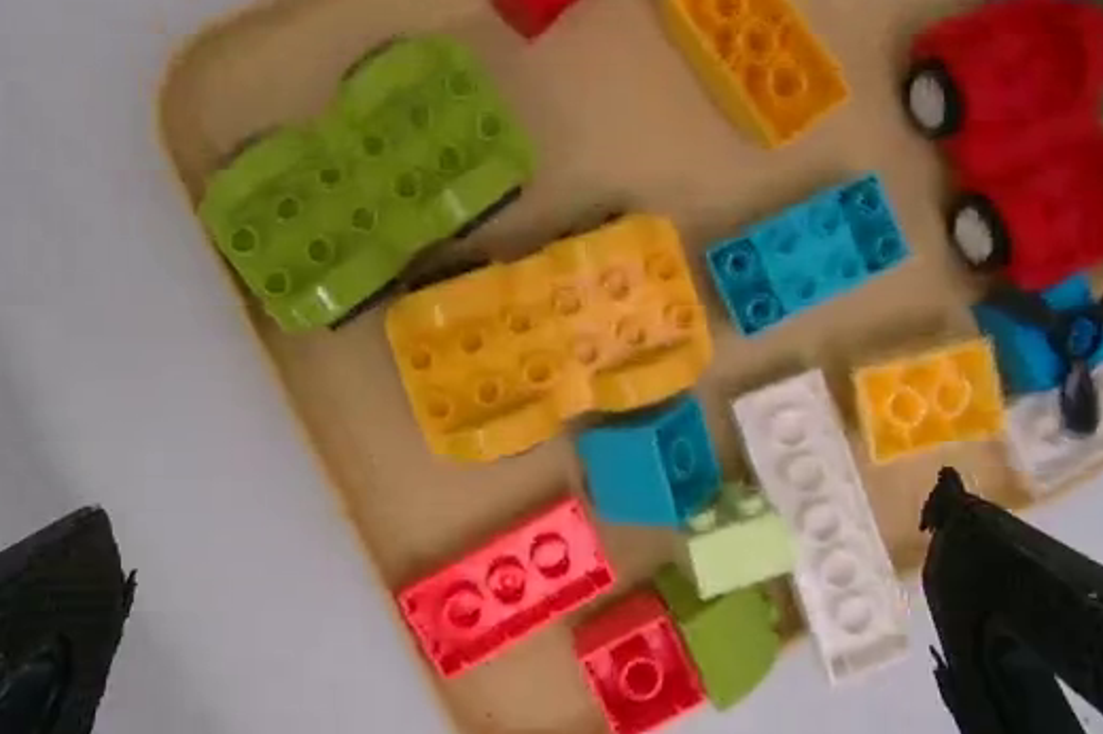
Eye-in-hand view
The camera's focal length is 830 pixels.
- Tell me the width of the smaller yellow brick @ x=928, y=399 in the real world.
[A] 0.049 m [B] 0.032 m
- B
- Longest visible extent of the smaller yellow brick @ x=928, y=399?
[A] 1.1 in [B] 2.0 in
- B
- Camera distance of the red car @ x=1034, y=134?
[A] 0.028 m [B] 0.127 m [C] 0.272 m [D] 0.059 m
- C
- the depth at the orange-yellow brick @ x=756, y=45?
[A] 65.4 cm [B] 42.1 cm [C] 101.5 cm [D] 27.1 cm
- D
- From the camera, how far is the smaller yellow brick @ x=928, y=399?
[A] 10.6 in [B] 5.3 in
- A
